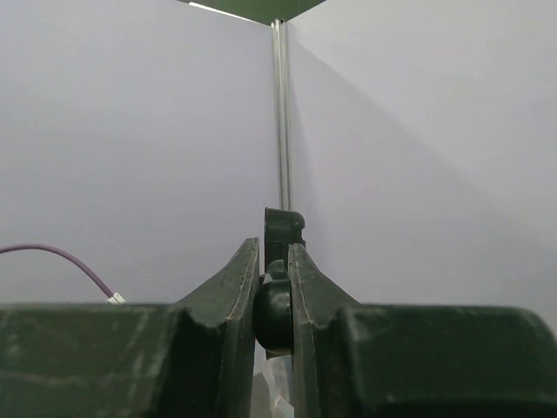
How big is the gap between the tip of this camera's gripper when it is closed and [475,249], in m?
0.568

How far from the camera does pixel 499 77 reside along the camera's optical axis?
1.806 feet

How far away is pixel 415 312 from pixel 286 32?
102.1 centimetres

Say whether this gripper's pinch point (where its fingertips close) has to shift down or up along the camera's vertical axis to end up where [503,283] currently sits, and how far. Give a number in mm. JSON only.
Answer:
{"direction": "down", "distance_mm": 108}

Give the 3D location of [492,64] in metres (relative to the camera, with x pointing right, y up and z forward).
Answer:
(0.351, 0.238, 0.558)

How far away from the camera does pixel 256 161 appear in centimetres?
91.3

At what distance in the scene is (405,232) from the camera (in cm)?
70.0

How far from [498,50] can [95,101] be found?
74.0 centimetres

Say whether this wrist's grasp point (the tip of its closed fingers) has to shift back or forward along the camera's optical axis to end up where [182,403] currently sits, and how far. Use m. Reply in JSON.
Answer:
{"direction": "back", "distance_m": 0.106}

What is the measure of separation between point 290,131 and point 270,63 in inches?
7.37

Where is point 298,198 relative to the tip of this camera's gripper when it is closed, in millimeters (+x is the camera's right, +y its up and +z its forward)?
(55, 47, 794)

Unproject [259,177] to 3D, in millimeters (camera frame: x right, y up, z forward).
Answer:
(-54, 85, 925)

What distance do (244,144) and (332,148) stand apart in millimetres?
227

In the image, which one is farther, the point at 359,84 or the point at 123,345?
the point at 359,84

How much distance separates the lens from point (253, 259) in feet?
0.389

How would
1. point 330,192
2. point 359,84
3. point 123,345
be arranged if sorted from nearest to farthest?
point 123,345
point 359,84
point 330,192

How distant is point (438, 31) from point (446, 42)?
0.029 metres

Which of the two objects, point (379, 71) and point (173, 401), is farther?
point (379, 71)

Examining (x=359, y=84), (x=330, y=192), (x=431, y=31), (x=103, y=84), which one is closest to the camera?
(x=431, y=31)

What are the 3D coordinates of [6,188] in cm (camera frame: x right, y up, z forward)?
(-49.5, 3.6, 61.0)

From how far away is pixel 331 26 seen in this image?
0.810 m

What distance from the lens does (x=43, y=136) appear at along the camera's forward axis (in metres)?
0.635

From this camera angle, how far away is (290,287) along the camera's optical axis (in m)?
0.100

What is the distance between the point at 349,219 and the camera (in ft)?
2.667

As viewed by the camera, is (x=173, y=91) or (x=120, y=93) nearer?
(x=120, y=93)

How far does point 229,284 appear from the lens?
0.094m

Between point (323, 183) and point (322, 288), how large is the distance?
78.8cm
